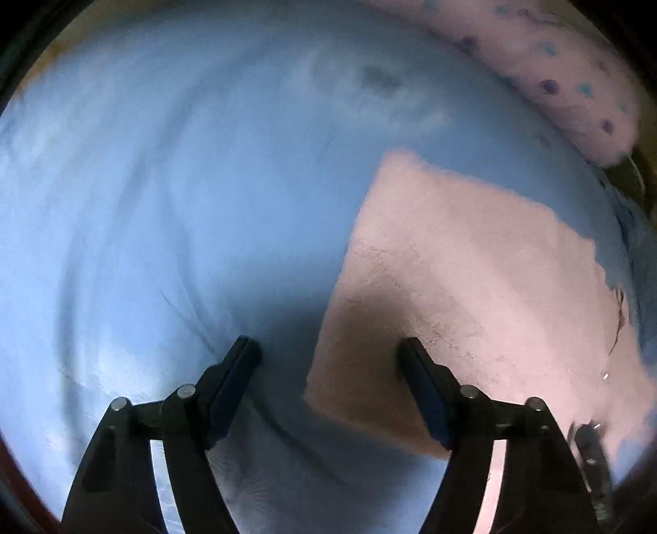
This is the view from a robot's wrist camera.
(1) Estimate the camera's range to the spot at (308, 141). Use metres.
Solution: 0.151 m.
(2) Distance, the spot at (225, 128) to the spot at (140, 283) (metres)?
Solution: 0.115 m.
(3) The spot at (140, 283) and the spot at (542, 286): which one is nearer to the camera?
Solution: The spot at (140, 283).
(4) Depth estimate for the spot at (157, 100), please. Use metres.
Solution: 0.145 m.
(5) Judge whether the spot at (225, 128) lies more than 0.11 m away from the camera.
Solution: Yes.
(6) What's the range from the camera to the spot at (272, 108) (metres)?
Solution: 0.157 m.
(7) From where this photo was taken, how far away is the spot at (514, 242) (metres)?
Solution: 0.160 m.
